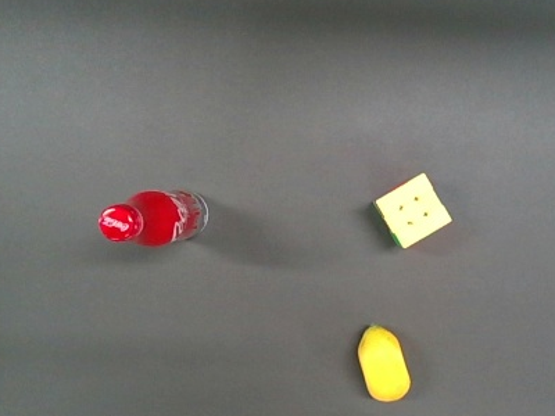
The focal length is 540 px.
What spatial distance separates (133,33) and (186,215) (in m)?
0.219

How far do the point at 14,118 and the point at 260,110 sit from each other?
10.66 inches

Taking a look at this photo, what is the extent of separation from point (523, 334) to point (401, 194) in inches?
8.79

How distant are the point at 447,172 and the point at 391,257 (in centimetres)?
11.1

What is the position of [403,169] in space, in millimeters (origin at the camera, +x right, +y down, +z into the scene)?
(138, -42, 582)

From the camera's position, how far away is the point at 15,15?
61.6 cm

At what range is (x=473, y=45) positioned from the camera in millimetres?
574

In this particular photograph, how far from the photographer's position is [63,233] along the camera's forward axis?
2.021ft

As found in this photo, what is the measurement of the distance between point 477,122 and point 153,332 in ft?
1.409

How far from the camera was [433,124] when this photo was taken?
0.578 meters

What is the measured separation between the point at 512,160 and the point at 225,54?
0.333 metres

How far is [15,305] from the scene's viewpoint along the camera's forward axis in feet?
2.042

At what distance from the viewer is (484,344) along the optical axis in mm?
577

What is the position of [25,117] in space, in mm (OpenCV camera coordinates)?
(-275, -99, 617)

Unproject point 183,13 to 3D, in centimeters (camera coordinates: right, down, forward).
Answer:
(-9.9, -20.9, 60.0)

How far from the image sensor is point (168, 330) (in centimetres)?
60.8

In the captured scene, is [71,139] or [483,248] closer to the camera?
[483,248]

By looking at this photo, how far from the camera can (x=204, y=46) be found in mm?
599

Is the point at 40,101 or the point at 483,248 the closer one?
the point at 483,248

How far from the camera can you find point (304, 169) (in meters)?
0.592
